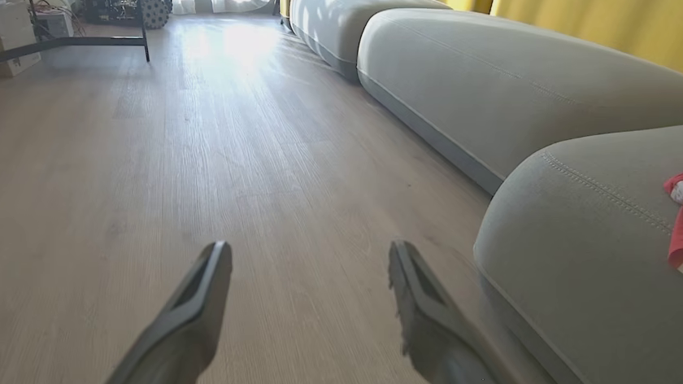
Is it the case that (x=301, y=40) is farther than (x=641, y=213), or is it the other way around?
(x=301, y=40)

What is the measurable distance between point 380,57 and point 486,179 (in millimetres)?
669

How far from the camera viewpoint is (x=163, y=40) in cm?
241.8

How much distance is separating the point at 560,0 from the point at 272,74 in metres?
1.21

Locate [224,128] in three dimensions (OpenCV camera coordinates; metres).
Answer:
(-0.405, -0.221, 1.370)

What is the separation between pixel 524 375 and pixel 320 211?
0.55 meters

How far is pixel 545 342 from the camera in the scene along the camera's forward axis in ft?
1.88

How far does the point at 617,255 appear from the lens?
1.548ft

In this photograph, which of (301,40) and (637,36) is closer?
(637,36)

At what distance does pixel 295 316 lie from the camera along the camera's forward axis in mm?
705

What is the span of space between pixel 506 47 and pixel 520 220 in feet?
2.09

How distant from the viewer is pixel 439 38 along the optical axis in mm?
1234

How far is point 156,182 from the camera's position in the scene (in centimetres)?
104.9

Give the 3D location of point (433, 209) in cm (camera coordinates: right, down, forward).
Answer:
(23.5, 4.6, 104.1)

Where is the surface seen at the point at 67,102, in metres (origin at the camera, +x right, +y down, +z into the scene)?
(-1.066, -0.352, 1.496)

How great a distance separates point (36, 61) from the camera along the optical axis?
1886mm

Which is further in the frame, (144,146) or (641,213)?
(144,146)

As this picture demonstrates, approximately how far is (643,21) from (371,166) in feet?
2.89

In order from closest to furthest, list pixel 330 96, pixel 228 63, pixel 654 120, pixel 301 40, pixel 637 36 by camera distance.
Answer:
pixel 654 120 → pixel 637 36 → pixel 330 96 → pixel 228 63 → pixel 301 40

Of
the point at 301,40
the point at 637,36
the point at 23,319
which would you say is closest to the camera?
the point at 23,319

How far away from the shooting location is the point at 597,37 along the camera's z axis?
130.3cm

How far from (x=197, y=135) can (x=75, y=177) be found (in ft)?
1.29

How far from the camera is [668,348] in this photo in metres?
0.42
